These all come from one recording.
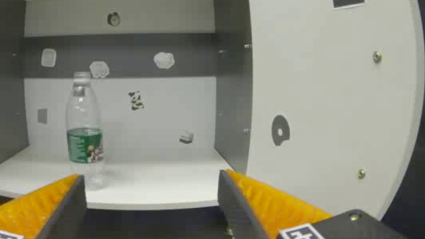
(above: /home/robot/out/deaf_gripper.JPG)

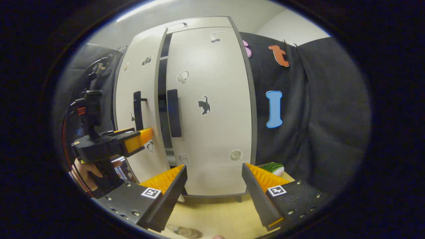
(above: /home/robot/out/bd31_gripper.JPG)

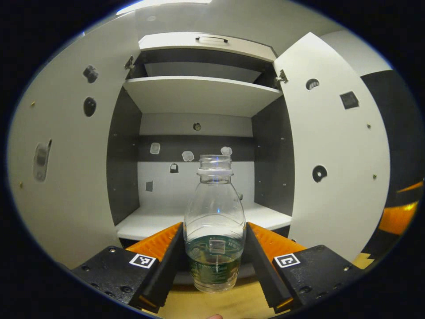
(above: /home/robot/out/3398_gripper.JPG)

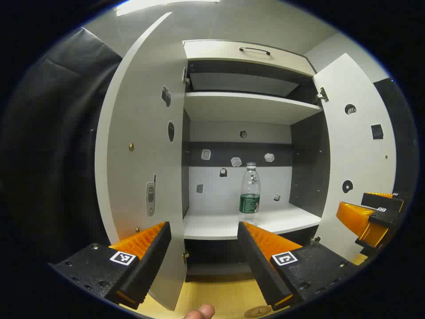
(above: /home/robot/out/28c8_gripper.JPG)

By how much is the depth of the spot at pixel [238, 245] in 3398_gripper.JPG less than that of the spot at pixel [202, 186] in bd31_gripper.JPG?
9.2 inches

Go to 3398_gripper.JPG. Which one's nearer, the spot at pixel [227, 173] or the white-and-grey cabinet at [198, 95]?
the spot at pixel [227, 173]

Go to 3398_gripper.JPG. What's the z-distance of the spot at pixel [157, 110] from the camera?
19.7 inches

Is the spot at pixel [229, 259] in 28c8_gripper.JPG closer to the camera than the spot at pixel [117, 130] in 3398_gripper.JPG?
no

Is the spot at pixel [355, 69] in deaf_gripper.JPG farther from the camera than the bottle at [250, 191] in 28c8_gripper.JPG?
no

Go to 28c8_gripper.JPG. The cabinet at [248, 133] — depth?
24.0 inches

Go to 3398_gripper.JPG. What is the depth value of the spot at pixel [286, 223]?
12.3 inches

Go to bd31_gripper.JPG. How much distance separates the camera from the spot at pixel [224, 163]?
12.8 inches

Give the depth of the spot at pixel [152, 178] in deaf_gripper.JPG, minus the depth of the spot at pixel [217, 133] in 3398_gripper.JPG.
-4.8 inches

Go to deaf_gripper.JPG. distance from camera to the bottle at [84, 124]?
15.9 inches

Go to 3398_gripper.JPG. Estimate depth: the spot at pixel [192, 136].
21.8 inches

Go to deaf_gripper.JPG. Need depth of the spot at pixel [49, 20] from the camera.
18.6 inches

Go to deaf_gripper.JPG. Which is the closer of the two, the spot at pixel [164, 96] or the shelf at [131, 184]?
the shelf at [131, 184]

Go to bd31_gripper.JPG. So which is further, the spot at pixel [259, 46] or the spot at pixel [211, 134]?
the spot at pixel [259, 46]

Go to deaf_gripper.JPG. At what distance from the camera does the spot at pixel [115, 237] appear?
20.5 inches

